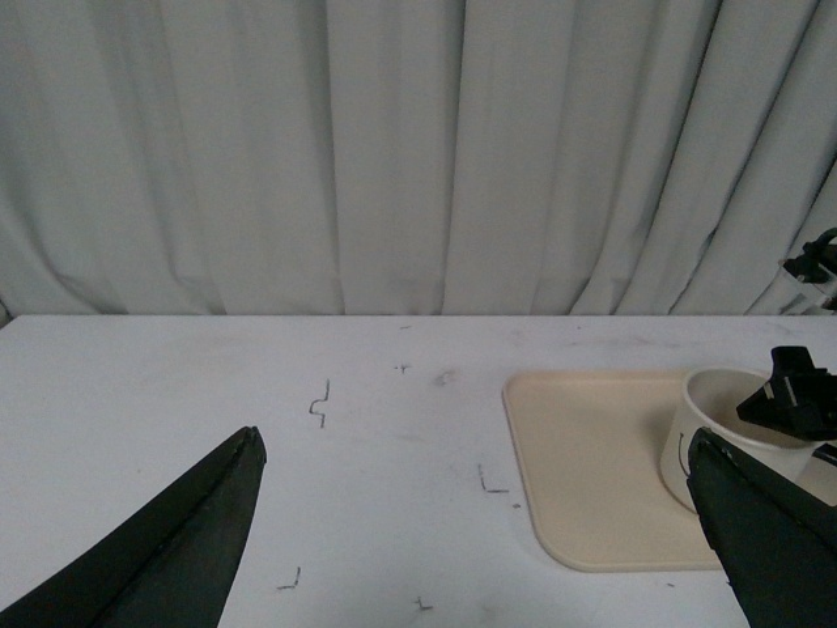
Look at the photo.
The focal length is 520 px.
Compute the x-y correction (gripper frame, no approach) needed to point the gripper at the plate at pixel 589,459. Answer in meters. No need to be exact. right: 0.14 meters; down: 0.25 meters
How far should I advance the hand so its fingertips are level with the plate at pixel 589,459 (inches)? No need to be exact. 10 inches
